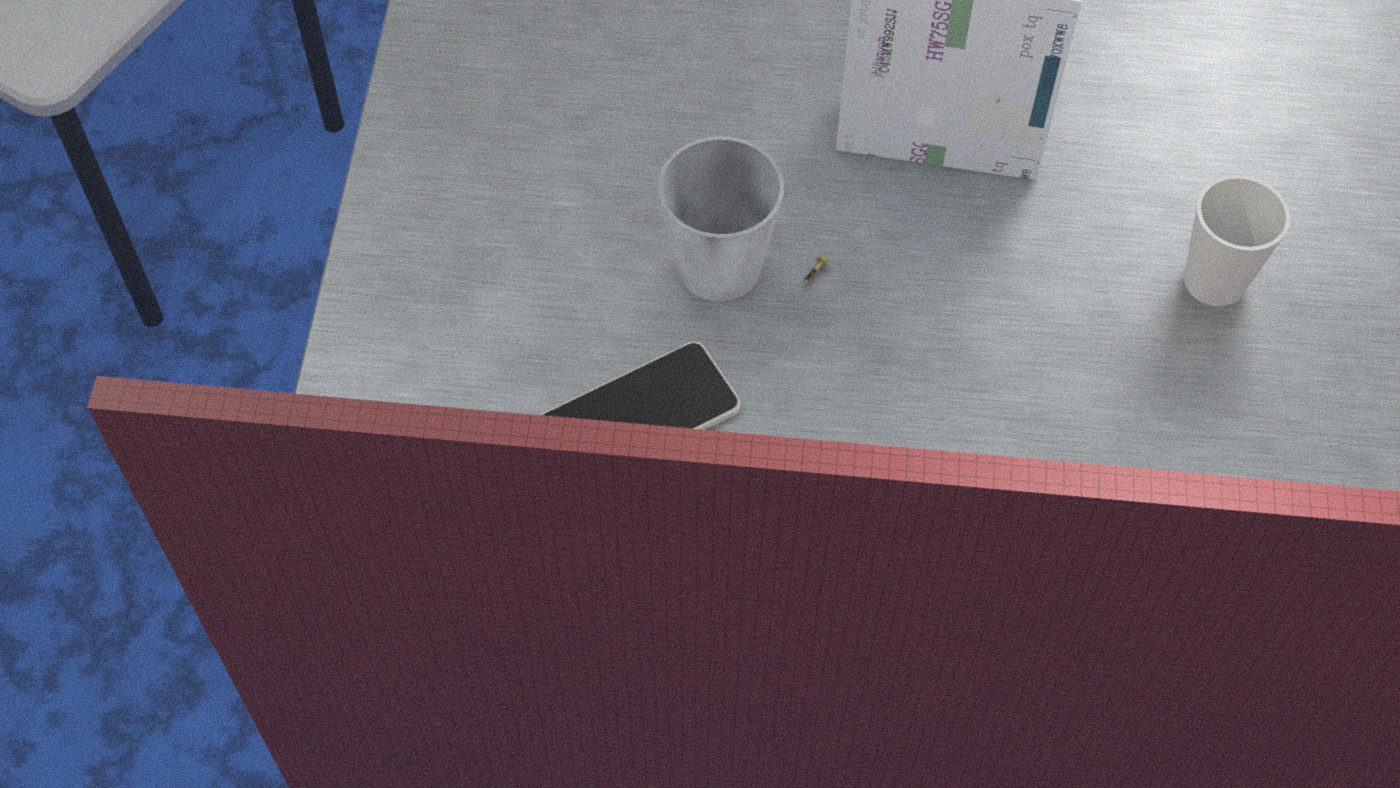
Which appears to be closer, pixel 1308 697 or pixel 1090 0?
pixel 1308 697

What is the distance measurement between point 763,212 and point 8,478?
4.349 feet

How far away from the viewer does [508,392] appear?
1410mm

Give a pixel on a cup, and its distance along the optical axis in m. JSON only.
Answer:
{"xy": [1237, 223], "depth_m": 1.440}

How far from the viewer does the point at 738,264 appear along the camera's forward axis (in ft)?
4.598

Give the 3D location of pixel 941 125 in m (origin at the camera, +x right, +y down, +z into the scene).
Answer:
(0.186, -0.206, 1.477)

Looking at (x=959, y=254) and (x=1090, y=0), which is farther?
(x=1090, y=0)

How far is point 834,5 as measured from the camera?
1605mm

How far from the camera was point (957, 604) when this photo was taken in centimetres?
112.7

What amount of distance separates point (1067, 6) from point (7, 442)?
5.172 feet

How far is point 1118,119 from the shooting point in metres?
1.544

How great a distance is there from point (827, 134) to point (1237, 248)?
1.120ft

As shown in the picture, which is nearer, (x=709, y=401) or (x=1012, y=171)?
(x=709, y=401)

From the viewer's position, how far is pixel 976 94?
1.439m

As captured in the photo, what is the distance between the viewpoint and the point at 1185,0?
1610 mm

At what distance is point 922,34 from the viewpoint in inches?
54.89

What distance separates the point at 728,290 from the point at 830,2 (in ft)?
1.032

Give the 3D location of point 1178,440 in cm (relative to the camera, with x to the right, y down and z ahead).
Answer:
(34.7, 3.4, 139.2)
